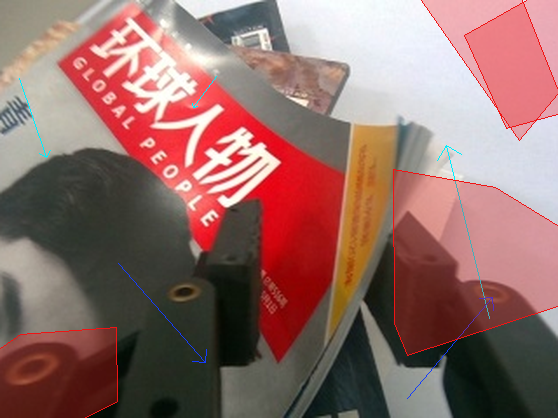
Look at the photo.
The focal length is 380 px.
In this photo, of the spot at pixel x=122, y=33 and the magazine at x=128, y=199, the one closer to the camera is the magazine at x=128, y=199.
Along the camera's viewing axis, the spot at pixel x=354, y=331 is 9.7 cm out.
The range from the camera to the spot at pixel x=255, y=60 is 18.0 cm.
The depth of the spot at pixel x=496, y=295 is 6.8 cm.
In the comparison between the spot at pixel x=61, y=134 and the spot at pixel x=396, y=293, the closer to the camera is the spot at pixel x=396, y=293.
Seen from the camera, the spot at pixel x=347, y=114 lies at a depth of 19.6 cm.
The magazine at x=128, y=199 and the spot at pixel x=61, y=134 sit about 5.7 cm from each other.
